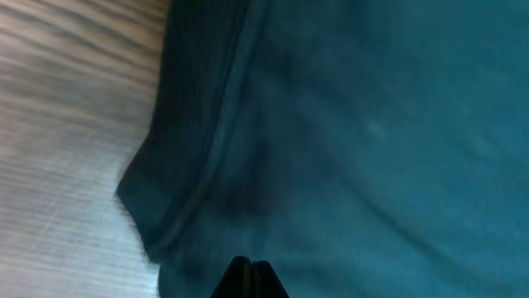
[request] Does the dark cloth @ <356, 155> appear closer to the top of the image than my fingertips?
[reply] yes
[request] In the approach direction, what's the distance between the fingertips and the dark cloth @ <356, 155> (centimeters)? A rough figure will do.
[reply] 3 cm
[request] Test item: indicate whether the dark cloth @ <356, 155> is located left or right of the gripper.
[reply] right
